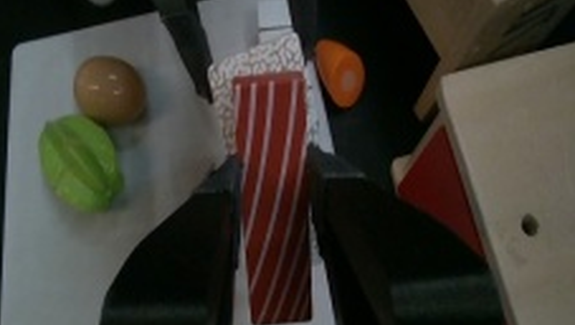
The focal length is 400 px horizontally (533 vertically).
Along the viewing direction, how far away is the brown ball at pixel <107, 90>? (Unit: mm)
Roughly 317 mm from the viewpoint.

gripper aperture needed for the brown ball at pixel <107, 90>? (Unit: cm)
roughly 5.4 cm

